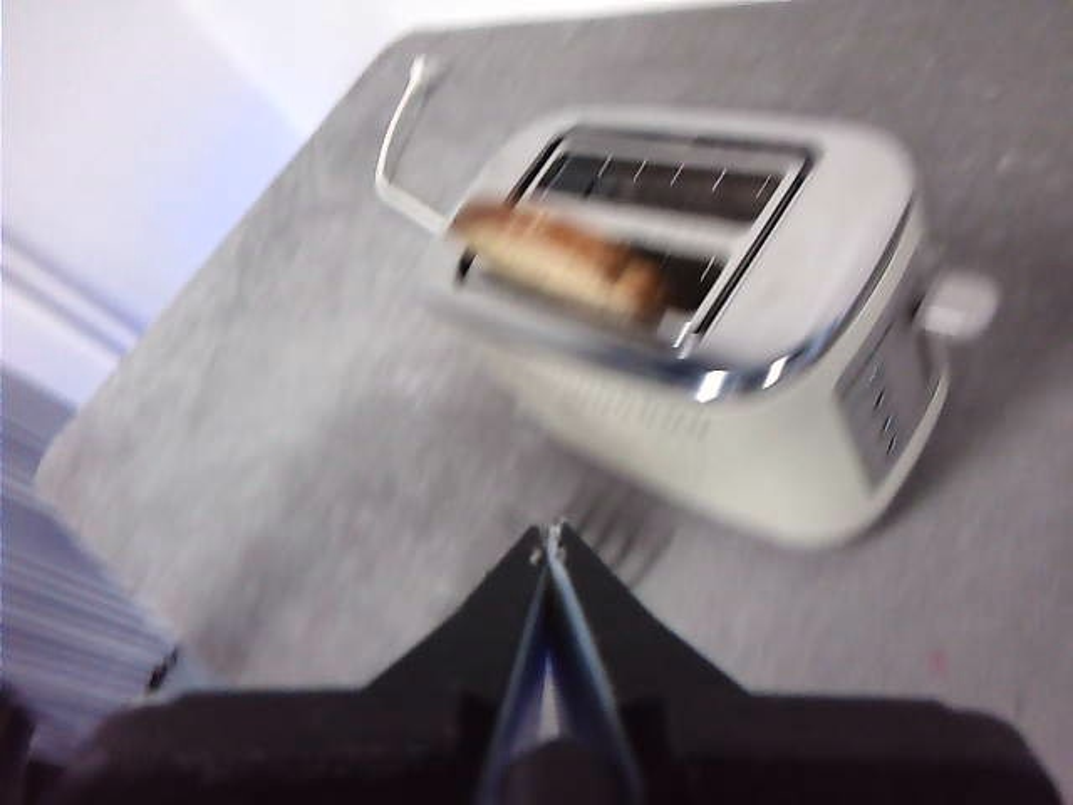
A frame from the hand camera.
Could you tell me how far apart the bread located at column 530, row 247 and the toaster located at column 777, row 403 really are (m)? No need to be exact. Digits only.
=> 0.14
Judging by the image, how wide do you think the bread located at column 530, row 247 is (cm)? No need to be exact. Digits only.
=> 3
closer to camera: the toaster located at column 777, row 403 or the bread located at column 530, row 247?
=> toaster
